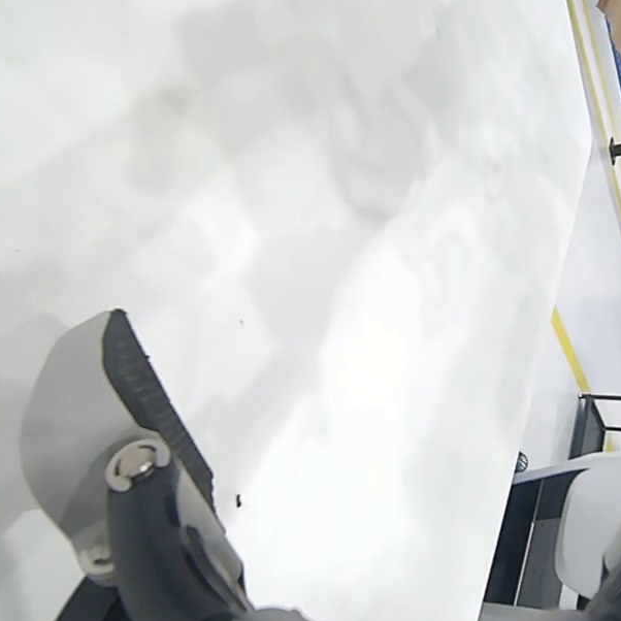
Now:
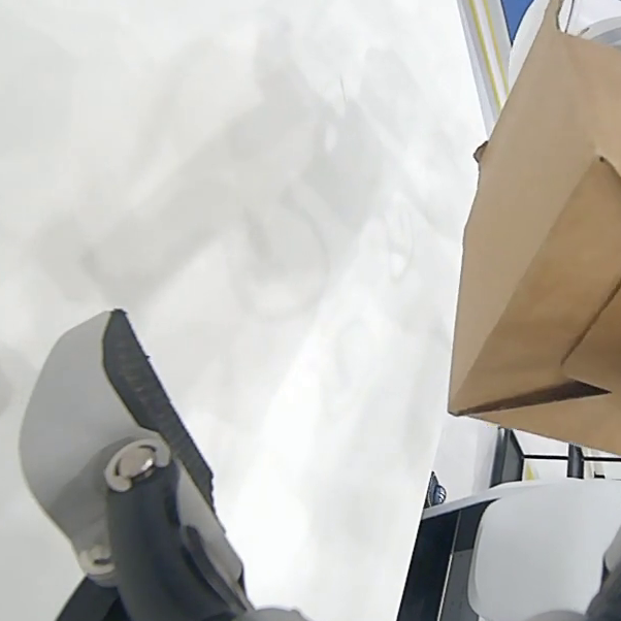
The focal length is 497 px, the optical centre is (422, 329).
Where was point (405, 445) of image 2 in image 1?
[498, 403]
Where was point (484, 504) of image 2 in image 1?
[569, 474]
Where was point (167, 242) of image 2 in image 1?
[254, 161]
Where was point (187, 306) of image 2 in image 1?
[276, 234]
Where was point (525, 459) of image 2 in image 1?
[606, 431]
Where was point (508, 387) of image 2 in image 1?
moved
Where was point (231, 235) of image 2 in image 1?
[321, 159]
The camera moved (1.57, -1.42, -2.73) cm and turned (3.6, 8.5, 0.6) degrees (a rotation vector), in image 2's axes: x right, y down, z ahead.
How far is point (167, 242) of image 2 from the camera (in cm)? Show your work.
In image 1: (254, 161)
Lens distortion: small
Without the rotation = (254, 161) rotated by (-3.6, -8.5, -0.6) degrees = (169, 188)
Parallax in y = 188 − 242 = -54 px
Pixels from centre = 188 − 329 = -141 px
Depth = (focal length × move down − pixels from centre × move ahead) / parallax = (497 × (-1.42) − (-141) × (-2.73)) / (-54) = (-705.74 − 384.93) / (-54) = -1090.67 / (-54) = 20.2 cm
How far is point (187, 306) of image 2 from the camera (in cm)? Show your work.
In image 1: (276, 234)
Lens distortion: small
Without the rotation = (276, 234) rotated by (-3.6, -8.5, -0.6) degrees = (193, 264)
Parallax in y = 264 − 306 = -42 px
Pixels from centre = 264 − 329 = -65 px
Depth = (focal length × move down − pixels from centre × move ahead) / parallax = (497 × (-1.42) − (-65) × (-2.73)) / (-42) = (-705.74 − 177.45) / (-42) = -883.19 / (-42) = 21.0 cm
